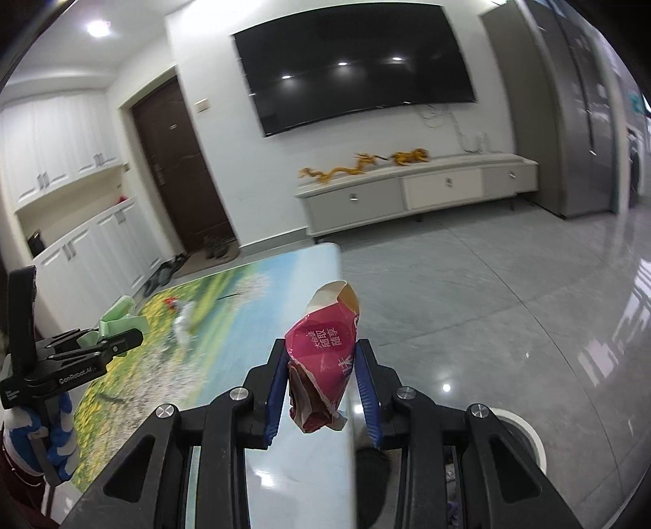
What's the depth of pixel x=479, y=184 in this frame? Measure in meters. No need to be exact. about 1.35 m
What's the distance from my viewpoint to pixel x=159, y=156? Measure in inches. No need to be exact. about 79 in
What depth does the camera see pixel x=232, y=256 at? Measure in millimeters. about 2045 mm
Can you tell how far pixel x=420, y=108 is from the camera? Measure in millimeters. about 1334 mm
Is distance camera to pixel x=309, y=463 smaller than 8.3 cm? no
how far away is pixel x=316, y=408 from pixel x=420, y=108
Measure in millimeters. about 1911 mm
